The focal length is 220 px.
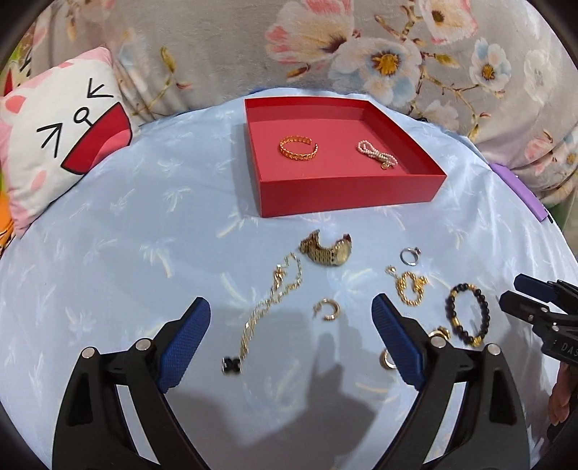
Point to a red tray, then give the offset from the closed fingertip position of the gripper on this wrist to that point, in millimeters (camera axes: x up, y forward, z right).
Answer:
(347, 188), offset (81, 84, 59)

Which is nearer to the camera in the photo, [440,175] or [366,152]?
[440,175]

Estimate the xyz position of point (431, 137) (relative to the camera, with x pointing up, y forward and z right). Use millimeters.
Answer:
(207, 372, 305)

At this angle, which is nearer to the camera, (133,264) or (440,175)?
(133,264)

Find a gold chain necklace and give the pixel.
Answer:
[269, 300]

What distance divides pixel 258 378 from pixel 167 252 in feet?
0.453

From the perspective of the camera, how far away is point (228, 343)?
0.135 metres

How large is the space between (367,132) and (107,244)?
439mm

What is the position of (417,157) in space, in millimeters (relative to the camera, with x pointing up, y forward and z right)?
(114, 277, 191)

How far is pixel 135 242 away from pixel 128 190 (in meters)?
0.118

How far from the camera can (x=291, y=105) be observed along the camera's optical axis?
0.351 metres

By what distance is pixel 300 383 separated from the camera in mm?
119

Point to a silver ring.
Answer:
(410, 255)

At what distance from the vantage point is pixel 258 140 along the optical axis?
0.322m

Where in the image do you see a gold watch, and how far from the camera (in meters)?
[327,250], 0.180 meters

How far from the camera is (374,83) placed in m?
0.389

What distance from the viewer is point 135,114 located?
16.24 inches

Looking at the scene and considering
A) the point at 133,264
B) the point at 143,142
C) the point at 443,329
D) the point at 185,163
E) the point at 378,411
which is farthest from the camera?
the point at 143,142

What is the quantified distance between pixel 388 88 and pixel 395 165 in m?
0.266

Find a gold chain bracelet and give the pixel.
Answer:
(410, 287)

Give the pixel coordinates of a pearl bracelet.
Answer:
(378, 154)

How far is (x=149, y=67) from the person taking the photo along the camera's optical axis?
319 mm

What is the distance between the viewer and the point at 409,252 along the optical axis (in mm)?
202
